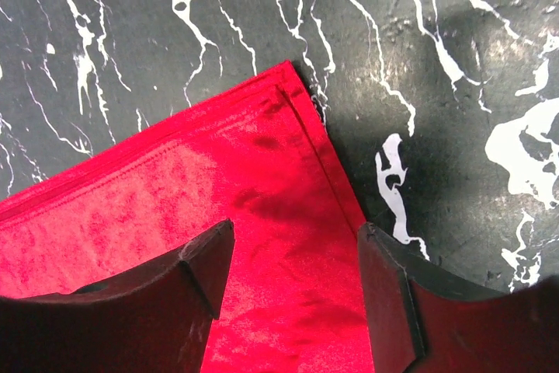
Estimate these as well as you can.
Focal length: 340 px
[request] How far is it from the fingertips to the cloth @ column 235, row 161?
[reply] 2.0 inches
